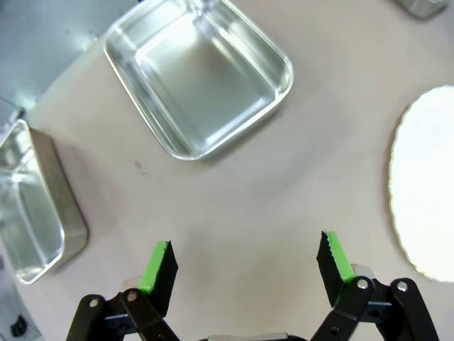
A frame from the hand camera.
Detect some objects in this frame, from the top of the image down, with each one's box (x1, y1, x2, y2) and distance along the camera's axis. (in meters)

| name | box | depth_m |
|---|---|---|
| rectangular metal tray | [105, 0, 294, 160] | 0.264 |
| white scalloped plate | [389, 85, 454, 282] | 0.211 |
| silver metal container | [0, 120, 88, 284] | 0.284 |

